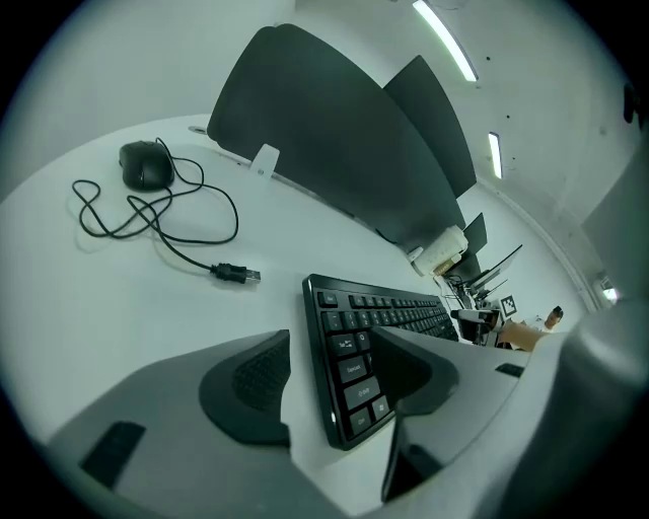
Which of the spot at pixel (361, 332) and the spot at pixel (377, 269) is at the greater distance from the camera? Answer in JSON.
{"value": "spot at pixel (377, 269)"}
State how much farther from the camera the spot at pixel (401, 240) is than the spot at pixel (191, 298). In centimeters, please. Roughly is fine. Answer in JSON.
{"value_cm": 41}
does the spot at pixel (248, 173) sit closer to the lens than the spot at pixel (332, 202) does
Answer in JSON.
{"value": true}
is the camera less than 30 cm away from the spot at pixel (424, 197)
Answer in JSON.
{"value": false}
